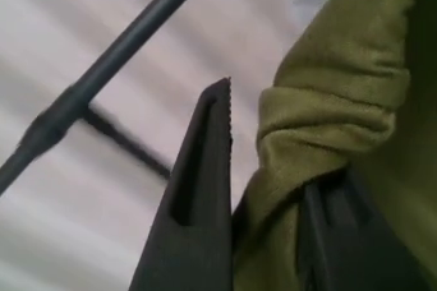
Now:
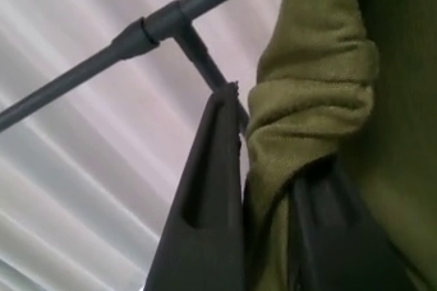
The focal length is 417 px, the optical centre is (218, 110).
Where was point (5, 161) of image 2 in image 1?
out of view
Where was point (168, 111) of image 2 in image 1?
[108, 195]
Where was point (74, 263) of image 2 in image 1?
out of view
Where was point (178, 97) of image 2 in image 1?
[114, 178]
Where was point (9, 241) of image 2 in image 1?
out of view
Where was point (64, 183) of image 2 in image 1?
out of view
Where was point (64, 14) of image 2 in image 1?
out of view
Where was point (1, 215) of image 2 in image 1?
out of view
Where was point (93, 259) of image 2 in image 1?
out of view
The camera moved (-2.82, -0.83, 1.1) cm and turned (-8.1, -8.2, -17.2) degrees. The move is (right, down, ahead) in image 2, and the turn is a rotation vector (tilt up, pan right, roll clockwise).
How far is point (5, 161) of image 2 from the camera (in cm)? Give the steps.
In image 1: out of view, so can't triangulate
Estimated depth ≈ 129.2 cm
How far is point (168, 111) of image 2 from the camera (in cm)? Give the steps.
In image 1: (108, 195)
Lens distortion: small
Corrected for the turn = (108, 195) rotated by (8.1, 8.2, 17.2) degrees = (160, 108)
Shift in x = 160 − 168 = -8 px, too small to triangulate
Estimated depth ≈ 126.1 cm
